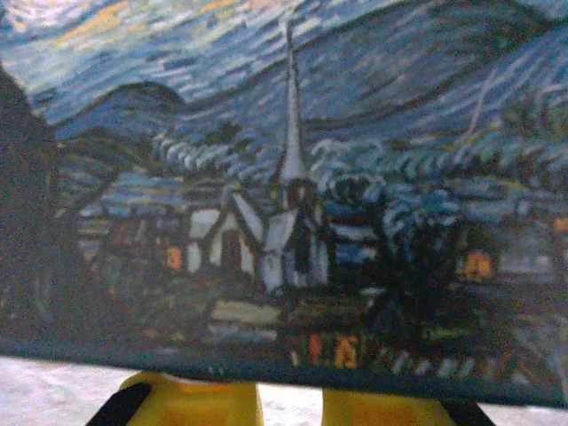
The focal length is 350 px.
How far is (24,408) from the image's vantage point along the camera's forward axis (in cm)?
15.4

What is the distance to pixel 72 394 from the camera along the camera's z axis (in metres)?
0.149

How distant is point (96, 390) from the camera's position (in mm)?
147

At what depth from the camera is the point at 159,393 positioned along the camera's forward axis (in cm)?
6.1
